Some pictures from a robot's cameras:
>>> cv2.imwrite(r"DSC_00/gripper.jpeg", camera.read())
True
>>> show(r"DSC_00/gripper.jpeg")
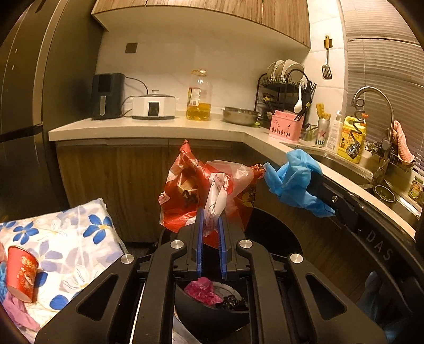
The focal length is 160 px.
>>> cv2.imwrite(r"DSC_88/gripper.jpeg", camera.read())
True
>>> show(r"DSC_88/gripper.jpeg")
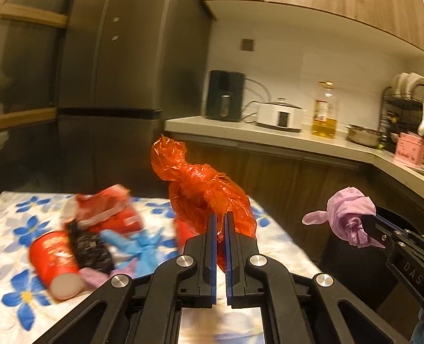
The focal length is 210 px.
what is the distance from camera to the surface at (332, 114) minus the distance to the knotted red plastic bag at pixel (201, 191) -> around 0.917 m
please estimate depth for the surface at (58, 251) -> around 0.212 m
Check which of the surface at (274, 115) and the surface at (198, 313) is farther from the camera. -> the surface at (274, 115)
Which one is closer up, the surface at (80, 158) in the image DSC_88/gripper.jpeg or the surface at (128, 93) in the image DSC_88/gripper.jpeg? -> the surface at (128, 93) in the image DSC_88/gripper.jpeg
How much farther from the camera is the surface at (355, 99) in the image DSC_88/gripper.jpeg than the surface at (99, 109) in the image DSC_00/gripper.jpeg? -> 0.427 m
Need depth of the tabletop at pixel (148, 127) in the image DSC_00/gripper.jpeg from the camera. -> around 0.626 m
